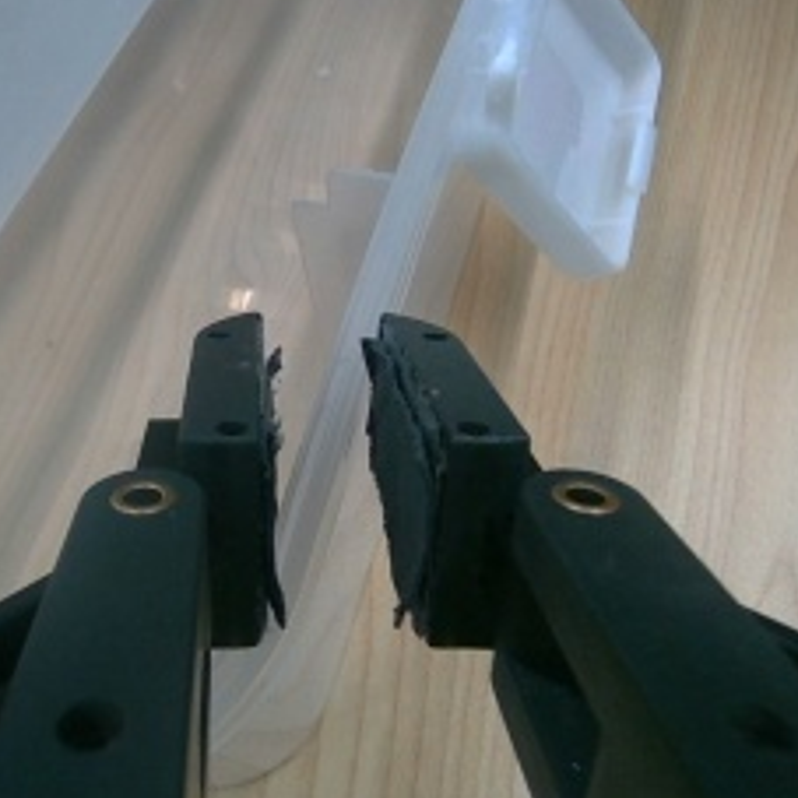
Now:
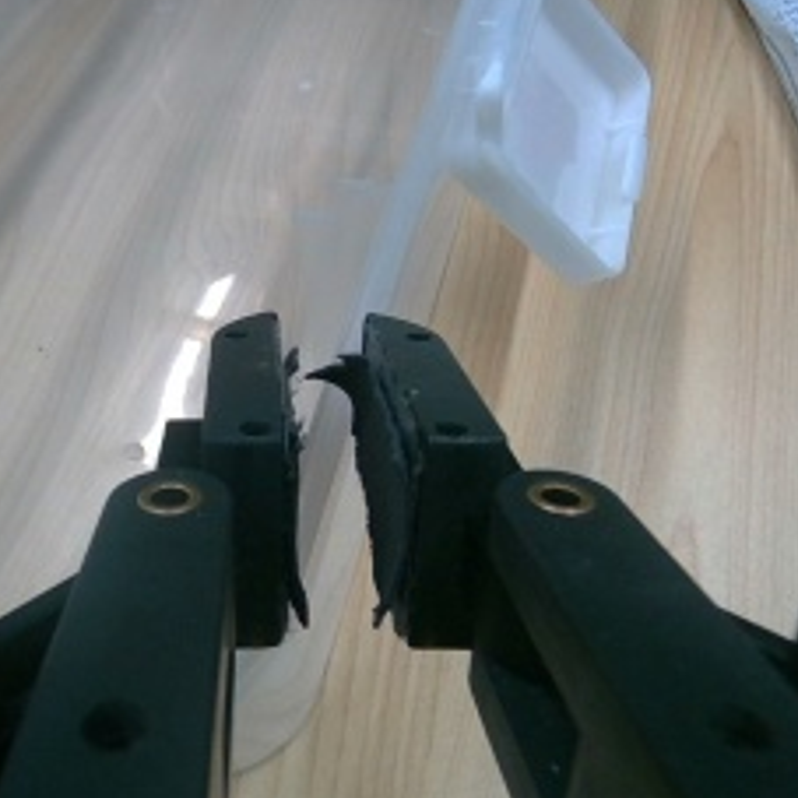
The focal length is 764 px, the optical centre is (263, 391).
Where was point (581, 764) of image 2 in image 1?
on the gripper
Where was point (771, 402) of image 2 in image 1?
out of view
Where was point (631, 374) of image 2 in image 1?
[717, 391]
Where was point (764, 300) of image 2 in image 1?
out of view
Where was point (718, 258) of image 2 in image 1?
out of view
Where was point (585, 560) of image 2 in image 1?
on the gripper
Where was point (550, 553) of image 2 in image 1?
on the gripper
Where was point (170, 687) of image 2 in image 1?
on the gripper
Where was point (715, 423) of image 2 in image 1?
out of view
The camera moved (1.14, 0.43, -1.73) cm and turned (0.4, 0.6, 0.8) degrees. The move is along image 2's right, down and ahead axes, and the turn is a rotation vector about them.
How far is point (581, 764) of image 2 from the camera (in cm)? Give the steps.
In image 1: it moves with the camera, so can't triangulate
Depth ≈ 5.8 cm
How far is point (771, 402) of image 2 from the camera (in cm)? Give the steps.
In image 1: out of view, so can't triangulate
Depth ≈ 20.2 cm
